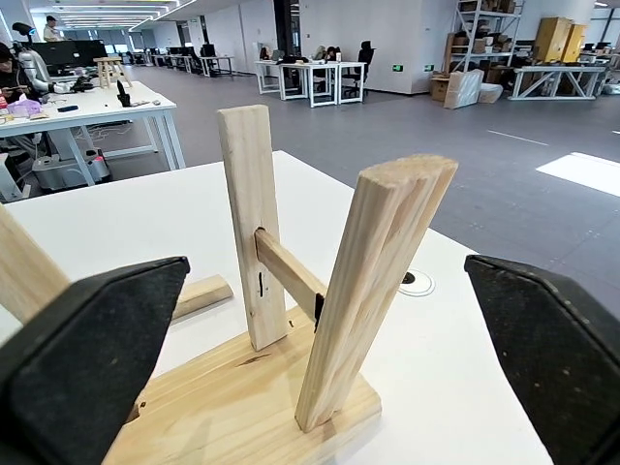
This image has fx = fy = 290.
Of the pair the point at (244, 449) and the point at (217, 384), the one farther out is the point at (217, 384).
